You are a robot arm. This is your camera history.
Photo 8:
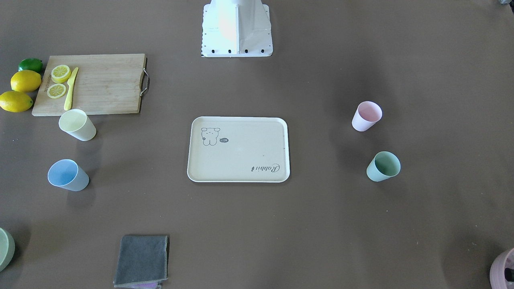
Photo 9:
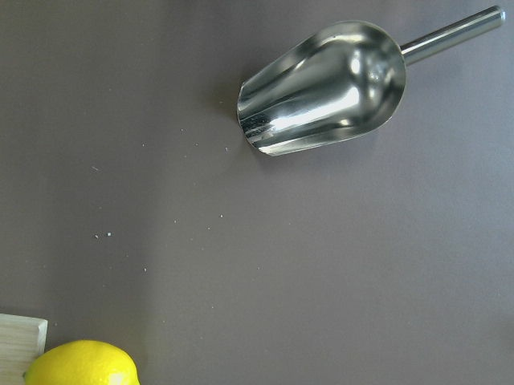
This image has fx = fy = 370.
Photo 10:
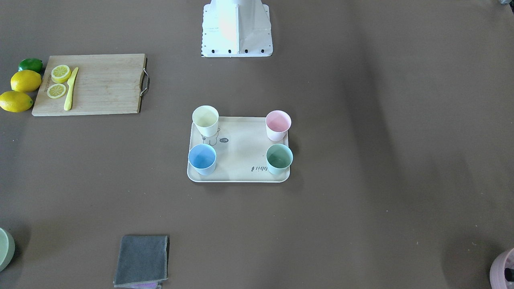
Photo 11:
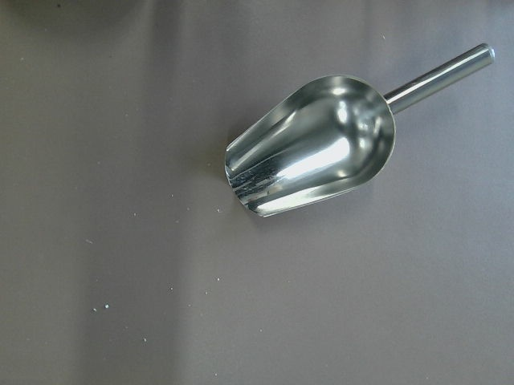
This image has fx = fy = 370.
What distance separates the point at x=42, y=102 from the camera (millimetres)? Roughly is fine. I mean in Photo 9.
326 mm.
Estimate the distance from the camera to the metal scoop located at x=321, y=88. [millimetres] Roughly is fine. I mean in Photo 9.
334 mm.
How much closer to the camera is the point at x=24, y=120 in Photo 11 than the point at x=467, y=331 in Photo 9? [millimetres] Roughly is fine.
54 mm.
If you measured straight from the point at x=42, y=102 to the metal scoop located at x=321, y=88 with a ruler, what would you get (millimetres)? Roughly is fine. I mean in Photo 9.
247 mm.
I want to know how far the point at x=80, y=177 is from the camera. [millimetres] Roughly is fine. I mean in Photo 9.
333 mm.
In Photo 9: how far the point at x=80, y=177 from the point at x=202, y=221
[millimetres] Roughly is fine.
115 mm.
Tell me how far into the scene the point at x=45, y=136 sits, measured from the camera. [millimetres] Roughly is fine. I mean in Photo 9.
327 mm.
